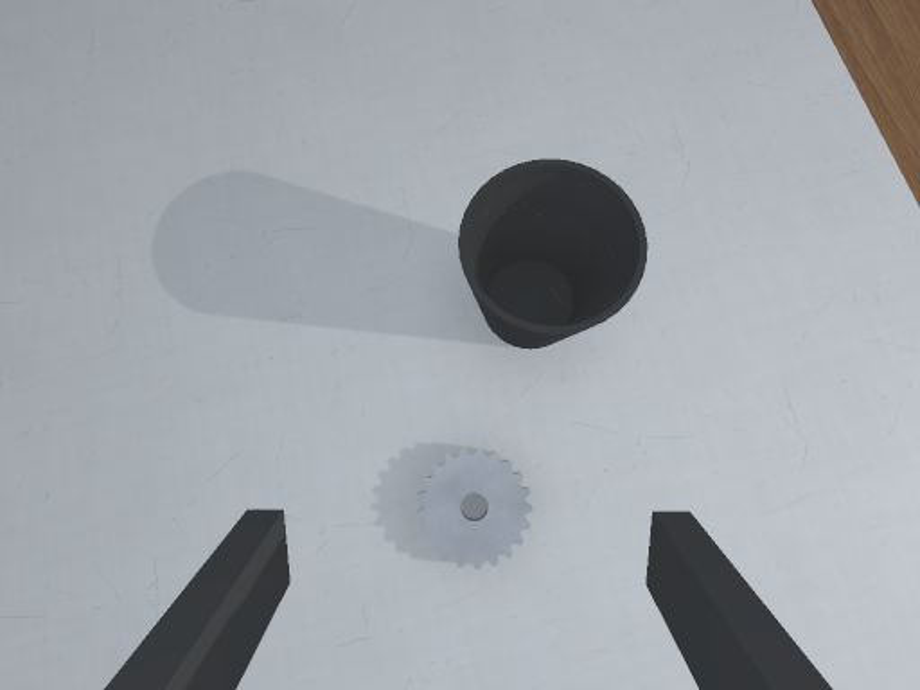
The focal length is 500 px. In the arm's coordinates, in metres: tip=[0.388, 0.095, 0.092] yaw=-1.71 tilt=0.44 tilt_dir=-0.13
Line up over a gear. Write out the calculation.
Gear: at (480, 530)
Going straight down, the gripper lands at: (468, 500)
Gap right in the image ≈ 0.006 m
Gap up in the image ≈ -0.012 m
Image right, in the arm's axes = (cos(yaw), sin(yaw)) = (cos(-1.71), sin(-1.71)) = (-0.139, -0.990)
Image up, in the arm's axes = (-sin(yaw), cos(yaw)) = (0.990, -0.139)
Move = gap right × image right + gap up × image up = 0.006 × (-0.139, -0.990) + (-0.012) × (0.990, -0.139) = (-0.013, -0.004) m
Target = tip + move = (0.388, 0.095) + (-0.013, -0.004) = (0.375, 0.091) m
Distance to move = √((-0.013)² + (-0.004)²) = 0.014 m
Already lined up (within 0.02 m)? 0.014 < 0.02, so yes
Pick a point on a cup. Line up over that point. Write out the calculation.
Cup: at (550, 250)
Going straight down, the gripper lands at: (468, 500)
Gap right in the image ≈ 0.042 m
Gap up in the image ≈ 0.126 m
Image right, in the arm's axes = (cos(yaw), sin(yaw)) = (cos(-1.71), sin(-1.71)) = (-0.139, -0.990)
Image up, in the arm's axes = (-sin(yaw), cos(yaw)) = (0.990, -0.139)
Move = gap right × image right + gap up × image up = 0.042 × (-0.139, -0.990) + 0.126 × (0.990, -0.139) = (0.119, -0.059) m
Target = tip + move = (0.388, 0.095) + (0.119, -0.059) = (0.507, 0.036) m
Distance to move = √(0.119² + (-0.059)²) = 0.133 m
Already lined up (within 0.02 m)? 0.133 ≥ 0.02, so no
